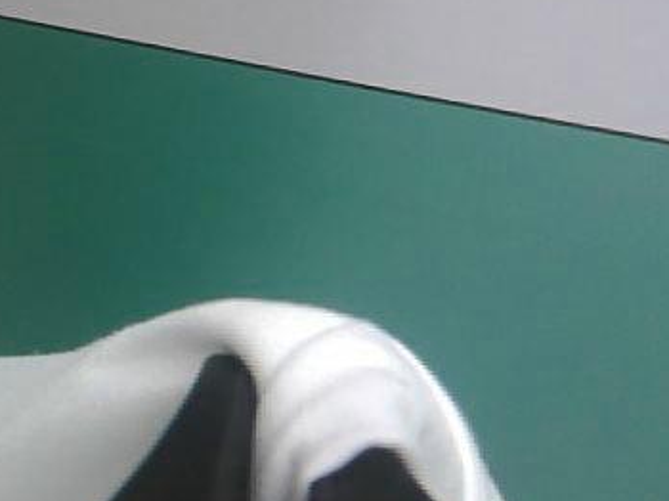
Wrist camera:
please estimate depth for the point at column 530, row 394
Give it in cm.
31.3
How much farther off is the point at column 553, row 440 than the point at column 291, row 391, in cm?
19.8
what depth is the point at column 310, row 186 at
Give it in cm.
35.0
